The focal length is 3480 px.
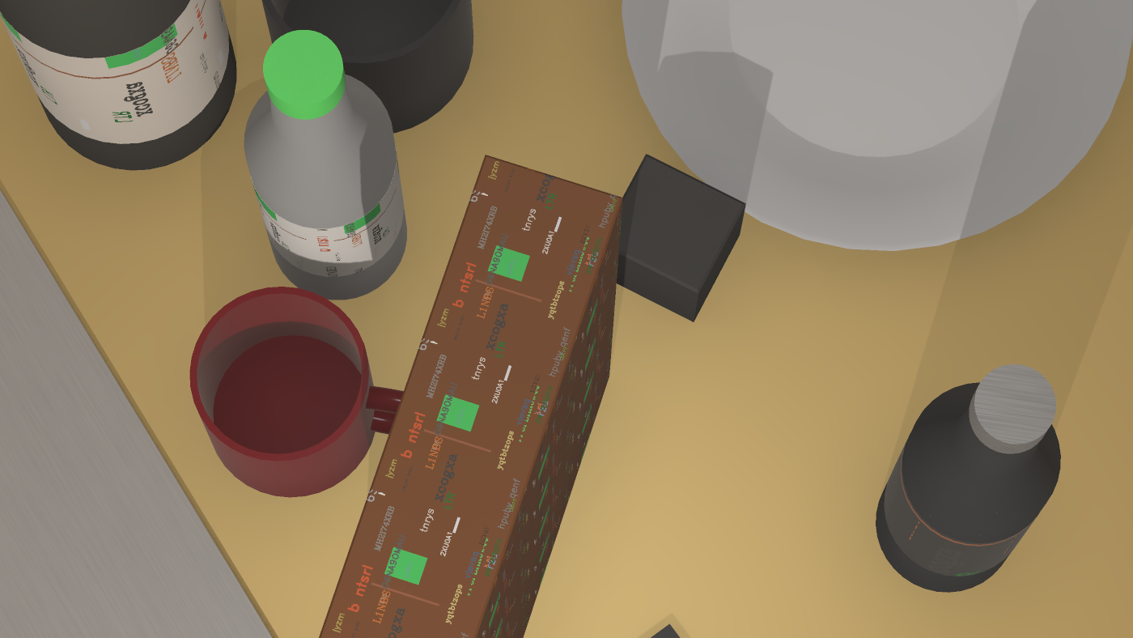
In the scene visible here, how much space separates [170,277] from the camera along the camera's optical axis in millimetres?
1520

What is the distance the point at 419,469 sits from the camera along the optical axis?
1215 mm

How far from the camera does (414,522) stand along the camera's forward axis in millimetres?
1211

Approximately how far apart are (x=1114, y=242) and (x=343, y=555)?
36.4 cm

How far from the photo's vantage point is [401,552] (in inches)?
47.56

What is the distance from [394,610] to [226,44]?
37.3 cm

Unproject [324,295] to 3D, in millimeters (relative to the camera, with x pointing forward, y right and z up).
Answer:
(1512, -105, 10)

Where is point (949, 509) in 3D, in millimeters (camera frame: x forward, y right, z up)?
(1348, 149, -74)

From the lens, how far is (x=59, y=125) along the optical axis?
4.944 ft

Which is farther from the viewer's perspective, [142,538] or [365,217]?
[142,538]

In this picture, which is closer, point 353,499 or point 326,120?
point 326,120

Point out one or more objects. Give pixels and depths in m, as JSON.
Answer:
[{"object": "bottle", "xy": [325, 171], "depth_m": 1.362}]

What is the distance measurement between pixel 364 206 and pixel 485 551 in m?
0.233

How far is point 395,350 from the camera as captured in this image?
151.3 cm

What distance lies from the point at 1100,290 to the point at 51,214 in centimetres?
46.1

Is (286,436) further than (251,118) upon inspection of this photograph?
Yes

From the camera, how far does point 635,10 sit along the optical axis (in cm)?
152.9

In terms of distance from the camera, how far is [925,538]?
4.599 ft
